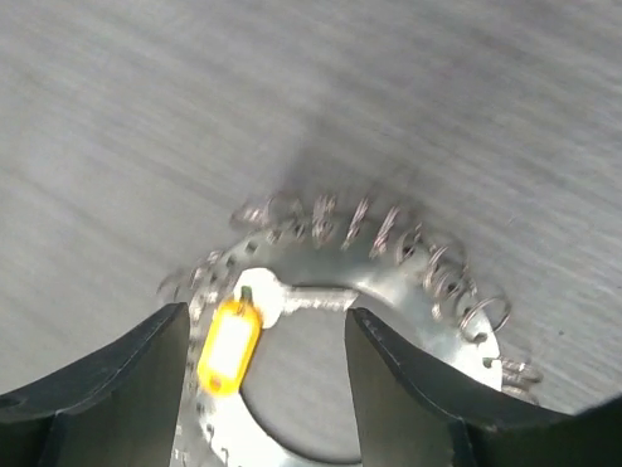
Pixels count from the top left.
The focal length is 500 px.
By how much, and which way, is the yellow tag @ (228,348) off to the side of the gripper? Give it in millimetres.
left 17 mm
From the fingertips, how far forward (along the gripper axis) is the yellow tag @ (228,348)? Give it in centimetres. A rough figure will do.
3 cm
